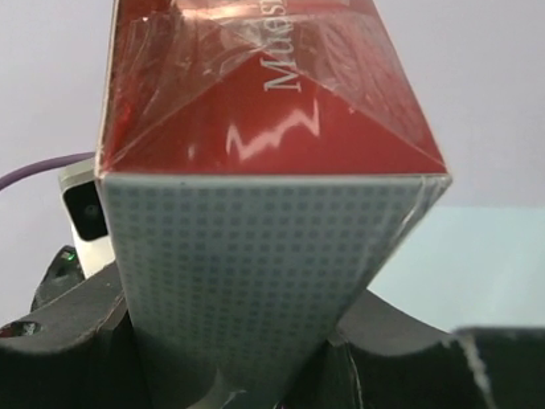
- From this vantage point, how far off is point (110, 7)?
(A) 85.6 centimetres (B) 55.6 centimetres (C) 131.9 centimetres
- (A)
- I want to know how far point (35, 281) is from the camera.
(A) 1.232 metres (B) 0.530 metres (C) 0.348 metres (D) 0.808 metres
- (D)
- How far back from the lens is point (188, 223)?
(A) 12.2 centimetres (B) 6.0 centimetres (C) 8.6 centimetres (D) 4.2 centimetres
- (B)
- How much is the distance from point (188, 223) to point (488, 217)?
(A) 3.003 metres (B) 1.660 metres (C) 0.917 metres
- (C)
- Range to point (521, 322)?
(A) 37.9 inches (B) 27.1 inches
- (B)
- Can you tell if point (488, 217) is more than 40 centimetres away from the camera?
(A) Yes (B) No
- (A)
